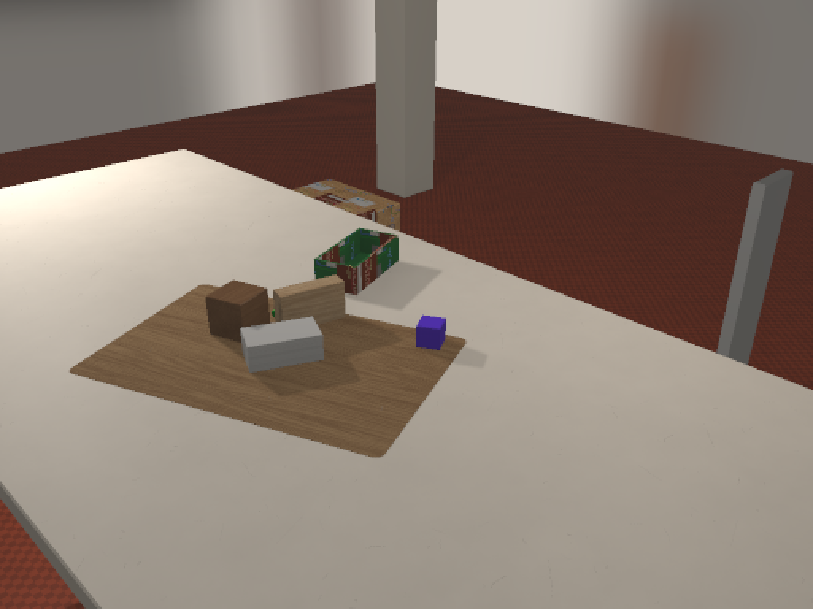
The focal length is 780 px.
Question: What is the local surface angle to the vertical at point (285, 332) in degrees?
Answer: 89

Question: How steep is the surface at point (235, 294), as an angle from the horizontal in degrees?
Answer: 1

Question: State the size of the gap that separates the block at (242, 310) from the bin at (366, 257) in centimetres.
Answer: 12.6

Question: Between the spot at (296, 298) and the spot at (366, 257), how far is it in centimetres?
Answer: 15.8

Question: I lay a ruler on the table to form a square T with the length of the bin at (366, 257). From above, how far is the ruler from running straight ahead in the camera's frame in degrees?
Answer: 65

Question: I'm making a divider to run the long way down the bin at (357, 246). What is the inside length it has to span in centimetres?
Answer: 12.7

